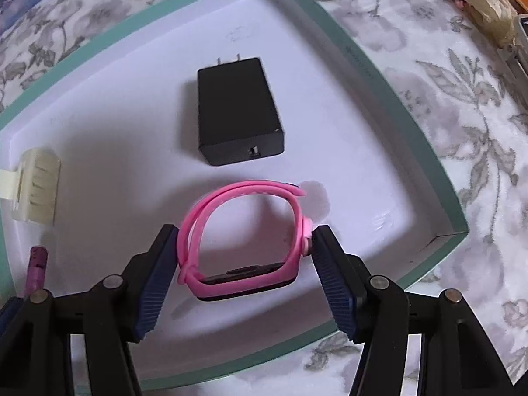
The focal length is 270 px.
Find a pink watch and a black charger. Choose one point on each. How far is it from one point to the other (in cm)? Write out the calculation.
Pink watch: pixel (244, 239), depth ≈ 14.0 cm
Black charger: pixel (237, 116), depth ≈ 13.1 cm
Difference in the image plane ≈ 6.4 cm
Depth difference = 14.0 - 13.1 = 0.9 cm
Total distance = √(difference in the image plane² + depth difference²) = √(6.4² + 0.9²) = 6.5 cm
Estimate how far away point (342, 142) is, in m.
0.15
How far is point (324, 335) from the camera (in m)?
0.10
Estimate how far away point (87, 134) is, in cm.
17.6
